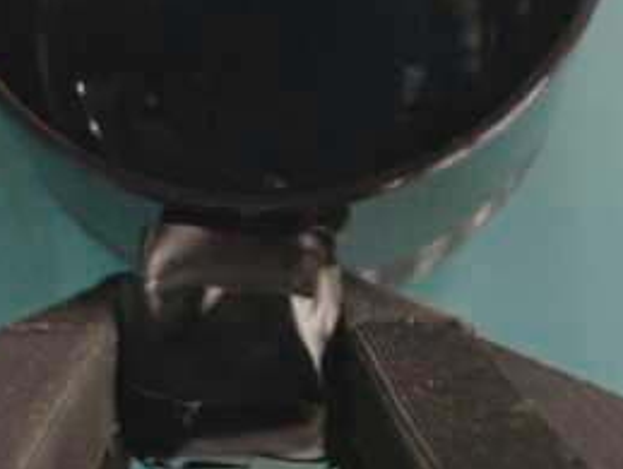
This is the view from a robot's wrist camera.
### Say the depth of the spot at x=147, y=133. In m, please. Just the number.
0.186

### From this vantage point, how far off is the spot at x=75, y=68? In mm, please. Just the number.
185

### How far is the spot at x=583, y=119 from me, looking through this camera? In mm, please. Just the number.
210

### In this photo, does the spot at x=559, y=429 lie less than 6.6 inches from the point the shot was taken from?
Yes.

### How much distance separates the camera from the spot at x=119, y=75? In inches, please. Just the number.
7.3

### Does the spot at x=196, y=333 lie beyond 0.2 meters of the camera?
No.

